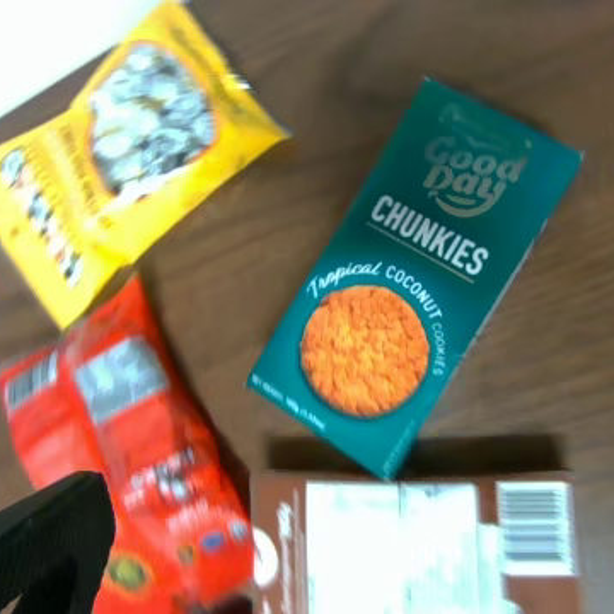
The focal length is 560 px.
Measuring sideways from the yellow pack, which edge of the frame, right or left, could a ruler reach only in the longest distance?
right
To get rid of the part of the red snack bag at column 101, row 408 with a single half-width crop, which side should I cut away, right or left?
left
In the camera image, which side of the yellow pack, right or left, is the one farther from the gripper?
left
